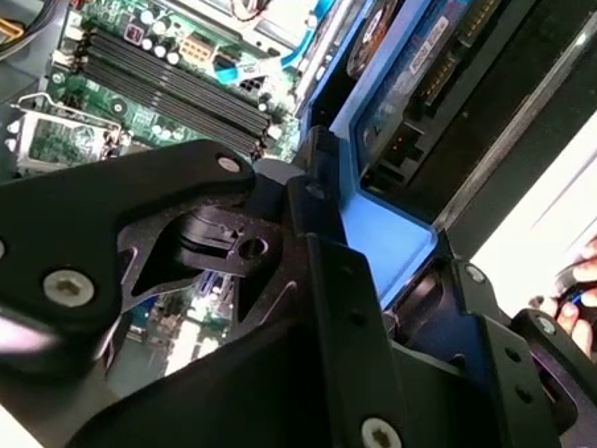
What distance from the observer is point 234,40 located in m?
0.348

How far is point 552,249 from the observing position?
43.3 centimetres

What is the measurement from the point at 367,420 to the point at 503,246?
0.404 meters

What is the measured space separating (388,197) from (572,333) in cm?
34.7

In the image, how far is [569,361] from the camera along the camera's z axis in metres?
0.107

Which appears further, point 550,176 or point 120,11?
point 550,176

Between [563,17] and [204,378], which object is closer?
[204,378]

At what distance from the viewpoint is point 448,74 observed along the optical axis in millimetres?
129

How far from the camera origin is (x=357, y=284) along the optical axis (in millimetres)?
90

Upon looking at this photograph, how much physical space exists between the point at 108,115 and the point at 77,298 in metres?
0.340

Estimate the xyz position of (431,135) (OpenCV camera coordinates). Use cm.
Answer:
(3.5, -2.3, 13.5)

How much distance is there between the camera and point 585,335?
15.98 inches

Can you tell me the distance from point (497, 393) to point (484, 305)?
0.033 metres

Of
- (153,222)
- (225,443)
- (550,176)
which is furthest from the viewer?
(550,176)

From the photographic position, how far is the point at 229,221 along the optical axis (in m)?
0.107

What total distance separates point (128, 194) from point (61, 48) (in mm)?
297

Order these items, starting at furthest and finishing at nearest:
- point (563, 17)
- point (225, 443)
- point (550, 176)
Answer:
point (550, 176) > point (563, 17) > point (225, 443)

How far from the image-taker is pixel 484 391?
0.087 meters

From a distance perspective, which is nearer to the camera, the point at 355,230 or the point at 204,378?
the point at 204,378

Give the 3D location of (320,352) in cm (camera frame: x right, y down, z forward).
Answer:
(0.3, 1.8, 7.4)

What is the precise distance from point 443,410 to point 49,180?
7.3cm

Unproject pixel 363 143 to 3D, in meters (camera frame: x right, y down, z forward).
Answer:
(0.019, -0.024, 0.152)

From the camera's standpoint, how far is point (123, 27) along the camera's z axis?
344 mm
